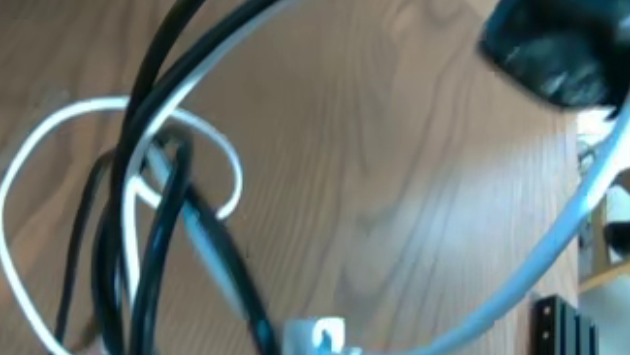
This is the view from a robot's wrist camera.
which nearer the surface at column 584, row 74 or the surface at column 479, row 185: the surface at column 584, row 74
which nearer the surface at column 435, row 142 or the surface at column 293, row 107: the surface at column 293, row 107
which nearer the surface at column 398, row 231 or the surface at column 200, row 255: the surface at column 200, row 255
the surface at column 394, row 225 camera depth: 51.7 centimeters
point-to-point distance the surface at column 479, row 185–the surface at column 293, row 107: 21.8 centimeters
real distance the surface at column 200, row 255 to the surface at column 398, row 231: 18.9 centimeters
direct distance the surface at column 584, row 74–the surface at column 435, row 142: 53.2 centimeters
